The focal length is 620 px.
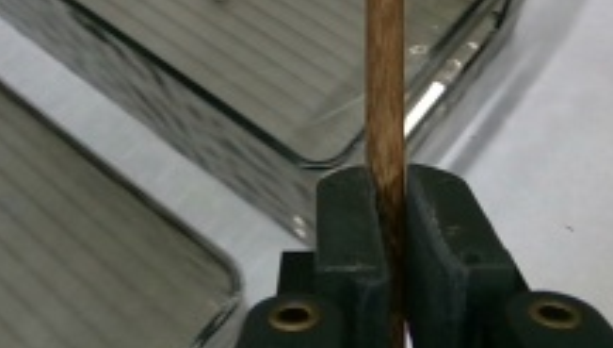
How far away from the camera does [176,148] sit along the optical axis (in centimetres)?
27.3

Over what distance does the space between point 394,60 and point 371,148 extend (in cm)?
1.4

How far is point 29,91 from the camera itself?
11.51 inches

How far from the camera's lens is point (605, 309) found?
0.231 metres

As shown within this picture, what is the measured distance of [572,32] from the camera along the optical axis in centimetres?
29.2

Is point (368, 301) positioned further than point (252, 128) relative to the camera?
No

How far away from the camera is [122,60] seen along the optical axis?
226mm

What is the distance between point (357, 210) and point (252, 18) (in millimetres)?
235

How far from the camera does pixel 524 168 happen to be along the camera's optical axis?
26.1 centimetres

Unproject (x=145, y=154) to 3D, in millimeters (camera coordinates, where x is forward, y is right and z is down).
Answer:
(274, -70, -9)

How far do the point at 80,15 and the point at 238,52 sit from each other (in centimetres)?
9.2

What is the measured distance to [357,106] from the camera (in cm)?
27.8

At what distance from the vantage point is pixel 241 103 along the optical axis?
0.281 meters

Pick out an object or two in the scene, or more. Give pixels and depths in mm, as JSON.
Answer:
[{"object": "chopstick", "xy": [385, 49], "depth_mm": 95}]

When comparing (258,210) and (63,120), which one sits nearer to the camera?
(258,210)

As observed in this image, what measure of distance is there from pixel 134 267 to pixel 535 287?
16.0 cm

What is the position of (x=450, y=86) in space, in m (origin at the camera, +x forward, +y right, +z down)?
(0.242, 0.058, -0.035)

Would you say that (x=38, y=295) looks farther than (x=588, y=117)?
No
